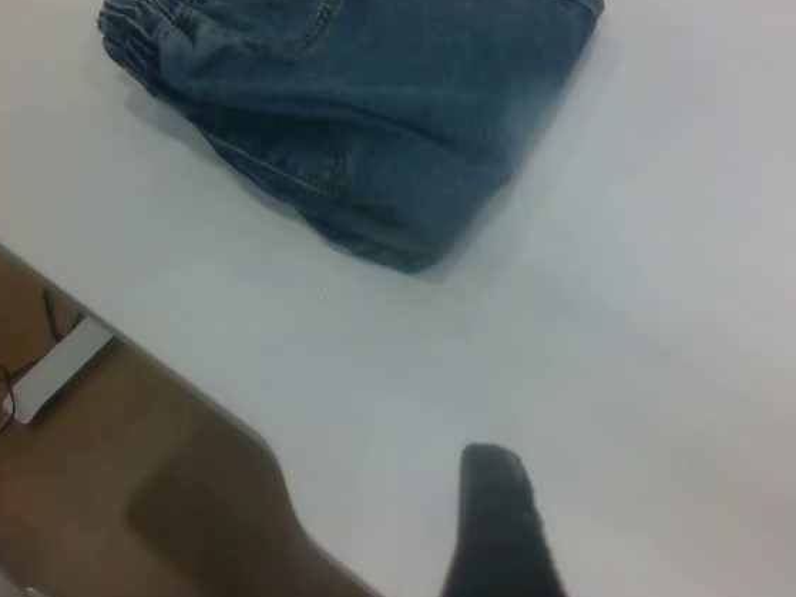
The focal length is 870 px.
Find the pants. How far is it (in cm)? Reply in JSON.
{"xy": [368, 79], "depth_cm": 46.9}
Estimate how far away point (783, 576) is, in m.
0.379
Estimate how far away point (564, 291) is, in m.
0.458
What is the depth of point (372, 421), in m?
0.427
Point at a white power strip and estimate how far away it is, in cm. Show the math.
Location: (56, 366)
Edges: (44, 357), (68, 381)
Apparent size = √((68 - 44)² + (381 - 357)²) = 34 px
Real size ≈ 5.9 cm
Distance = focal length × real size / apparent size = 870 × 5.9 / 34 = 151.0 cm
